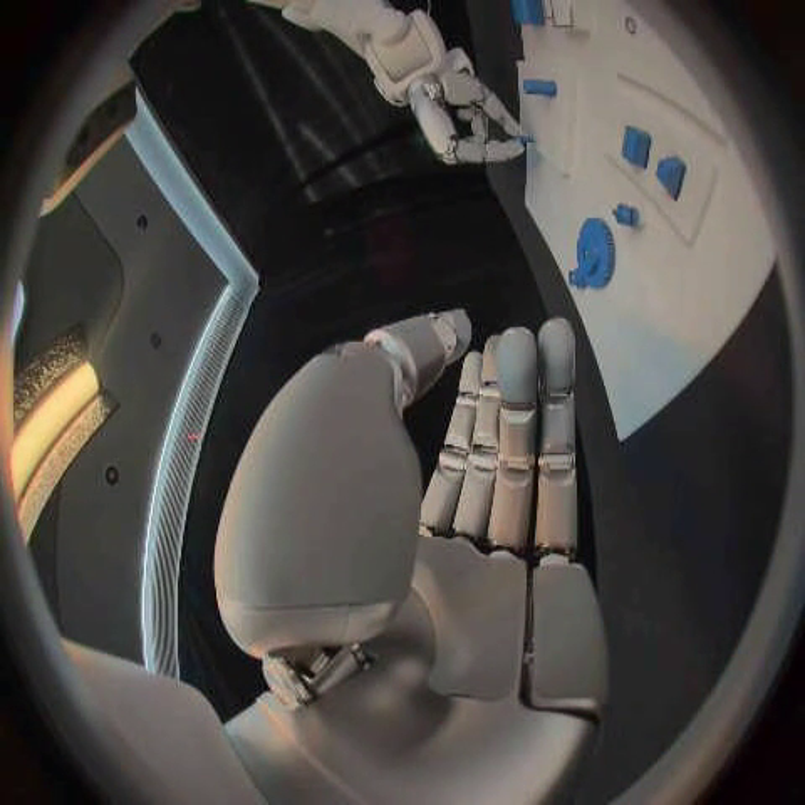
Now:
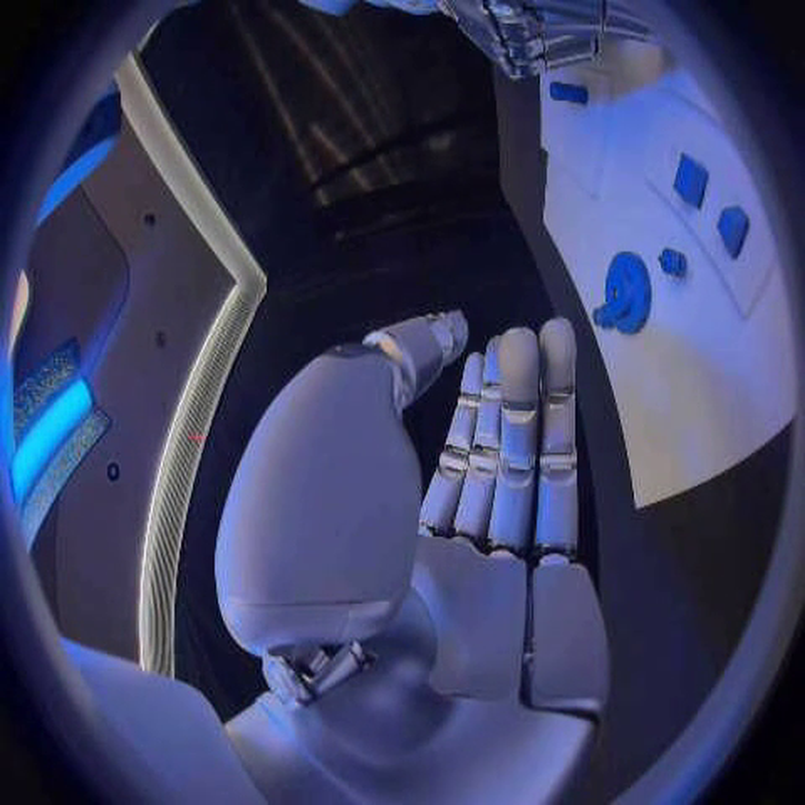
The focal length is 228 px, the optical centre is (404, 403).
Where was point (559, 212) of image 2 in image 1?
[538, 195]
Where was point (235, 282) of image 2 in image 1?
[228, 282]
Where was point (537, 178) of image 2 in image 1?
[518, 166]
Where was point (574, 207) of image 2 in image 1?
[549, 188]
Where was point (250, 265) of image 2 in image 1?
[242, 264]
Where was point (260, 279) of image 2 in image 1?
[252, 277]
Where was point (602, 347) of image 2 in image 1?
[579, 309]
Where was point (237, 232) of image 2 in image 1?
[227, 233]
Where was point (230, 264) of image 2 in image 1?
[222, 263]
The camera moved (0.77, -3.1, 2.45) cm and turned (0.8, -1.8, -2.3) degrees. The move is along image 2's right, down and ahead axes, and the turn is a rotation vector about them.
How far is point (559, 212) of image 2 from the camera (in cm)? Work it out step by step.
Match in image 1: (538, 195)
Lens distortion: too large to triangulate
Depth by eye ≈ 22.4 cm
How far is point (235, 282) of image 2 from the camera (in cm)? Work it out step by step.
Match in image 1: (228, 282)
Lens distortion: too large to triangulate
Depth by eye ≈ 119.5 cm
